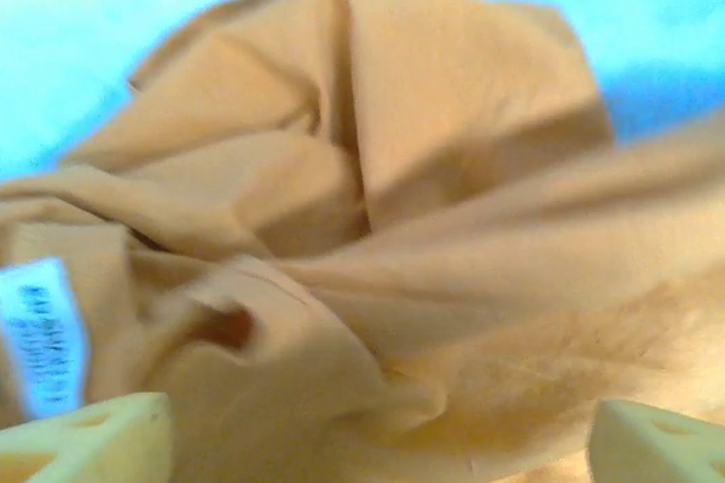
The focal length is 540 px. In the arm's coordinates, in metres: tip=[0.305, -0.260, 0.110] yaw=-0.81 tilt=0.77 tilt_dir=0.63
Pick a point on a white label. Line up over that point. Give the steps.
White label: at (60, 345)
Going straight down, the gripper lands at: (355, 415)
Error right in the image: about -0.078 m
Error up in the image: about 0.016 m
Image right, in the arm's axes = (cos(yaw), sin(yaw)) = (cos(-0.81), sin(-0.81)) = (0.689, -0.724)
Image up, in the arm's axes = (-sin(yaw), cos(yaw)) = (0.724, 0.689)
Move = error right * image right + error up * image up = -0.078 * (0.689, -0.724) + 0.016 * (0.724, 0.689) = (-0.042, 0.067) m
Target = tip + move = (0.305, -0.260) + (-0.042, 0.067) = (0.263, -0.193) m
Length of the move = sqrt((-0.042)^2 + 0.067^2) = 0.079 m
Lined up already (within 0.02 m)? 0.079 >= 0.02, so no
